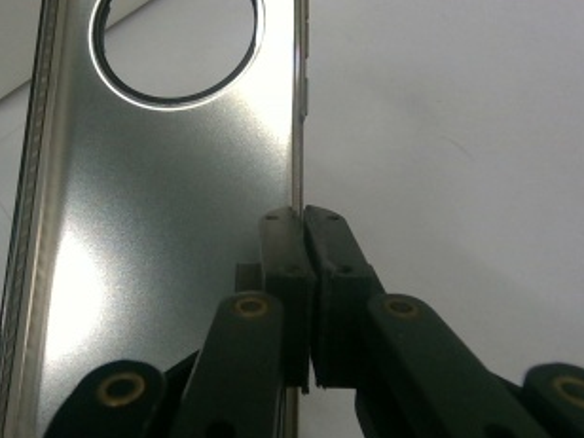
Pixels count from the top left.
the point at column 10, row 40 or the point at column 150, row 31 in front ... the point at column 10, row 40
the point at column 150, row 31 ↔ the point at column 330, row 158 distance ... 6 in
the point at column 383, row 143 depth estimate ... 8 in
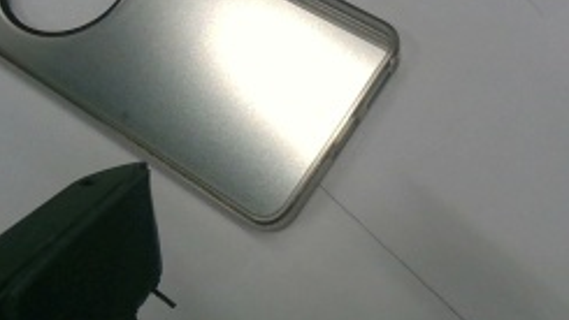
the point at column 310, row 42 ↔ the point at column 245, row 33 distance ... 1 in
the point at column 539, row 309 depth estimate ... 5 in
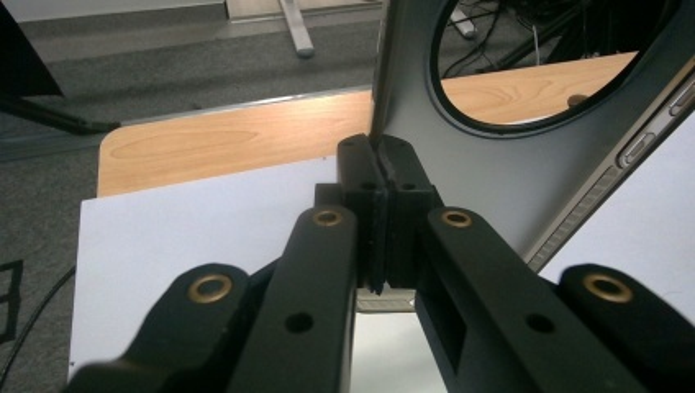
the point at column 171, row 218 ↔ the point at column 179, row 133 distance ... 5 in
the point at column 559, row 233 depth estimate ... 6 in
